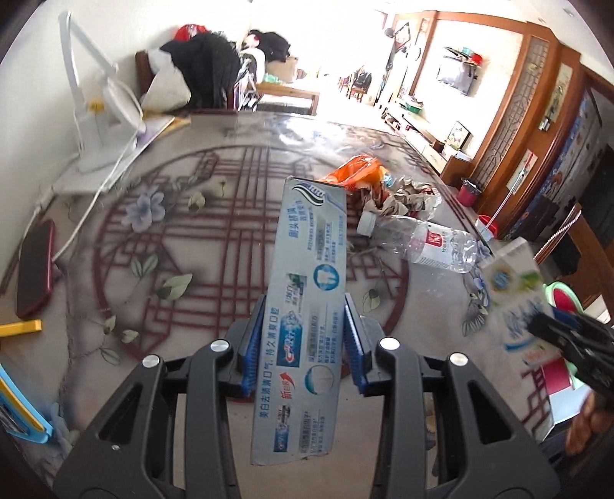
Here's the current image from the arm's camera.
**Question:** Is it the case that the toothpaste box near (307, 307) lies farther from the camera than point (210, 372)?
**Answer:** yep

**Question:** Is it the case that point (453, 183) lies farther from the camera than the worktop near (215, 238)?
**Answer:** yep

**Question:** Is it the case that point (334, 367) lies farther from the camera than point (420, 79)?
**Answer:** nope

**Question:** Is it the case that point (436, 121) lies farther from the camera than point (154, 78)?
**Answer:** yep

